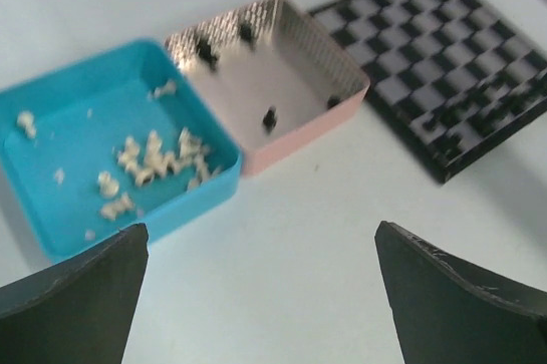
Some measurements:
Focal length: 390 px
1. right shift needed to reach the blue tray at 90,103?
No
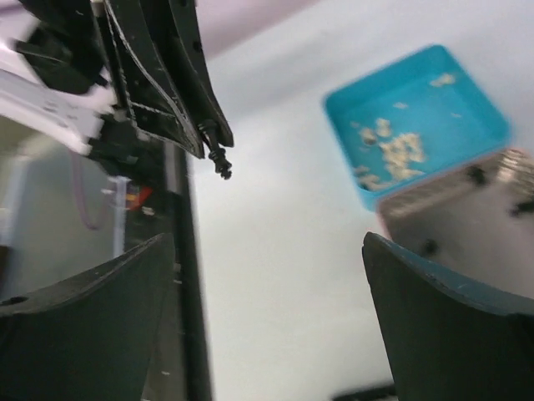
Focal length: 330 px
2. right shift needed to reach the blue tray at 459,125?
Yes
